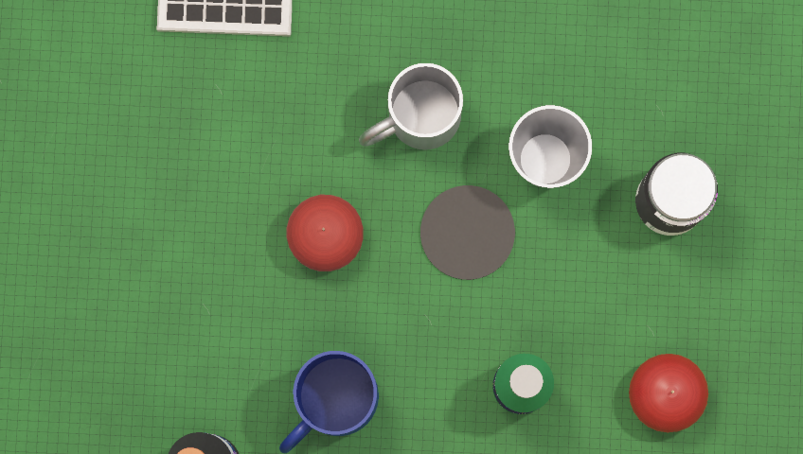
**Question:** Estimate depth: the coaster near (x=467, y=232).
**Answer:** 264 centimetres

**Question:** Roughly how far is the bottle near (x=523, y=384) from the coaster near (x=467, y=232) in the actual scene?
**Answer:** 21 centimetres

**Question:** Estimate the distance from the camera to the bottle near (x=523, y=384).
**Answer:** 249 centimetres

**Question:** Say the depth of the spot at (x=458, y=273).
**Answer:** 264 centimetres

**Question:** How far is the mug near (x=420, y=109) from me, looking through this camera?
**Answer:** 265 centimetres

